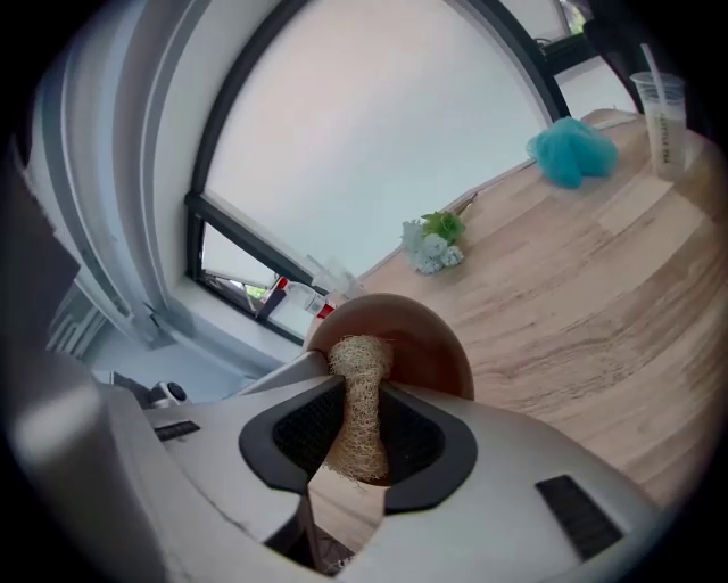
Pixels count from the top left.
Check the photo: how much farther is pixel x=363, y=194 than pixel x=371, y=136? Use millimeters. It's 181 mm deeper.
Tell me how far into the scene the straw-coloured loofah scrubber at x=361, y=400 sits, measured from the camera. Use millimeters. I'd estimate 95 mm.
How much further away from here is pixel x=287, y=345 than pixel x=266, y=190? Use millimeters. Just about 850 mm.
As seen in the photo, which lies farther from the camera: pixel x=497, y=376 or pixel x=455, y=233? Pixel x=455, y=233 is the farther one.
